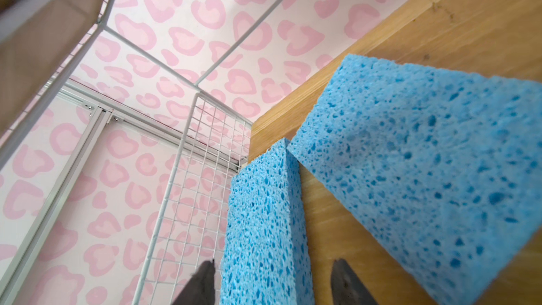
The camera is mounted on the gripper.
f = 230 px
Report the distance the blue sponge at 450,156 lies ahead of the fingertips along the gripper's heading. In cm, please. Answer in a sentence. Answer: The remaining forward travel before the fingers are even with the blue sponge at 450,156 is 2.6 centimetres.
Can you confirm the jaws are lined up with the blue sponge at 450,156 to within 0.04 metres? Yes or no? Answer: No
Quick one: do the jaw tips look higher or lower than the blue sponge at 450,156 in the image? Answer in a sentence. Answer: In the image, the jaw tips appear lower than the blue sponge at 450,156.
